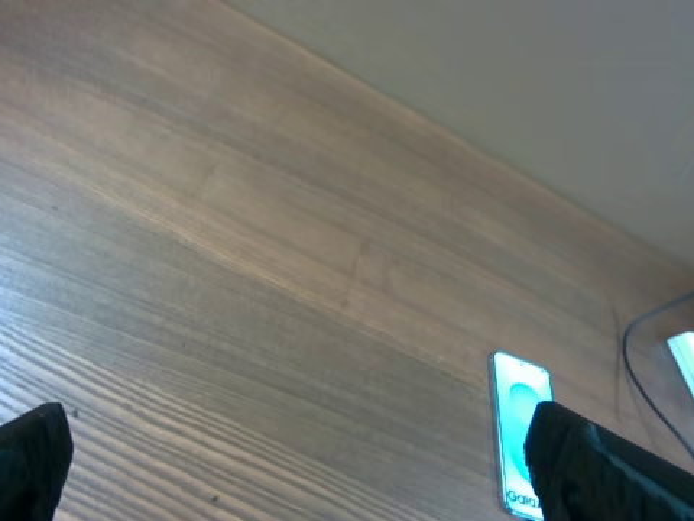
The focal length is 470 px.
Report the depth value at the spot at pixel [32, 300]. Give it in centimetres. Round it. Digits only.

30

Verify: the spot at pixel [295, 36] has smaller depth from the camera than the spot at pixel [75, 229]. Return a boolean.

False

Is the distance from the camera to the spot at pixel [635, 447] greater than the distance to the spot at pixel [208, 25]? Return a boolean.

False

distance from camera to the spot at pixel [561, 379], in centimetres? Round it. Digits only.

51

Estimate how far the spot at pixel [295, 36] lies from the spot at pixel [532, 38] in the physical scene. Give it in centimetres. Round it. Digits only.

30

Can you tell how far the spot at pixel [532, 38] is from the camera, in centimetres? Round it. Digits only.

58

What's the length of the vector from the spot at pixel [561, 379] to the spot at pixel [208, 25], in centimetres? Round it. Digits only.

57

